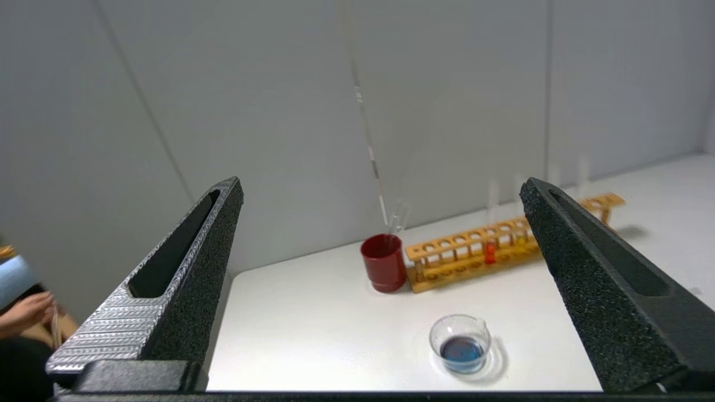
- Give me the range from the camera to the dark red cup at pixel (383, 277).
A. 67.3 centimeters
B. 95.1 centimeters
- A
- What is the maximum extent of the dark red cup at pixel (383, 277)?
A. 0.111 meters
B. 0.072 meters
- A
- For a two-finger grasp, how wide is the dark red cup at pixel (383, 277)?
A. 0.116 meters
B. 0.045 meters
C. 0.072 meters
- C
